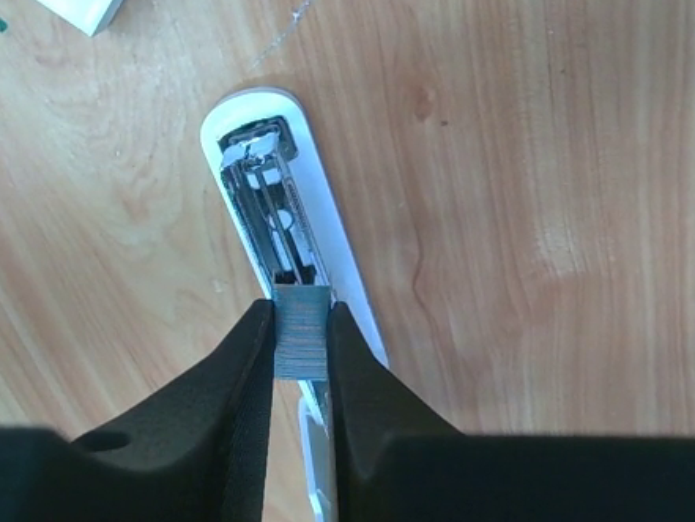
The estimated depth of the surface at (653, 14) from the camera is 181 millimetres.
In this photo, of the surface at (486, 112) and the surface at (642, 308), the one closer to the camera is the surface at (486, 112).
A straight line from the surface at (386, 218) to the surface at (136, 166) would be 76 millimetres long.
